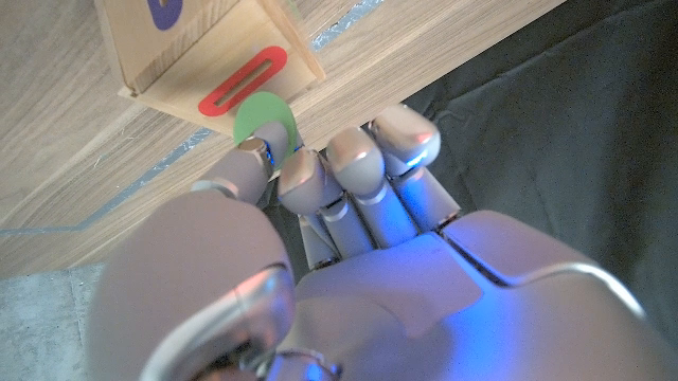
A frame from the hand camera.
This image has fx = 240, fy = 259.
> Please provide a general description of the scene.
A metallic robotic hand, lit partly by blue light, holds a green disc beside a wooden box with a red-bordered slot. The box rests on a wood-grain surface marked with a strip of bluish tape. Dark fabric is visible on the right.
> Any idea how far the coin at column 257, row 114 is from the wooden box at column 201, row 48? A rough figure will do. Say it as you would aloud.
Thirty-eight millimetres
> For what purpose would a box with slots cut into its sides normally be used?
Inserting matching pieces through the slots.
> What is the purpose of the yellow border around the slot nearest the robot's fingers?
The border around that slot is red rather than yellow, and it appears to mark the opening.
